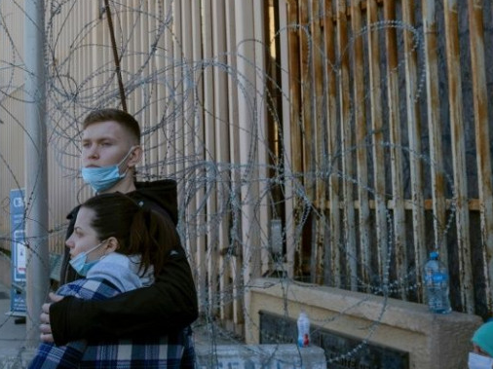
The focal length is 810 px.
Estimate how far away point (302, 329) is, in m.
4.125
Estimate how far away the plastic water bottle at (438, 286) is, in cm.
424.2
